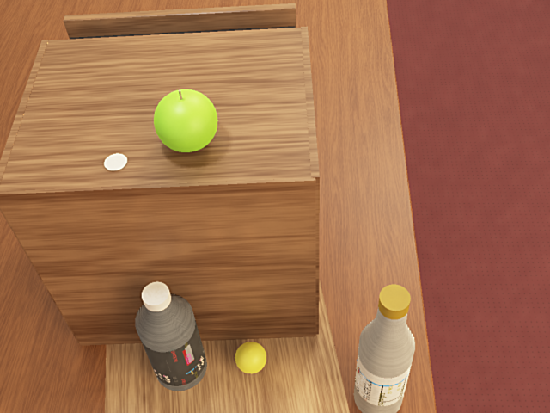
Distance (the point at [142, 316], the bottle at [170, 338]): 4.1 cm
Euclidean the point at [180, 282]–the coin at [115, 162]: 17.9 cm
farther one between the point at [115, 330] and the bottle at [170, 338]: the point at [115, 330]
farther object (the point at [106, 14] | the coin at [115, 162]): the point at [106, 14]
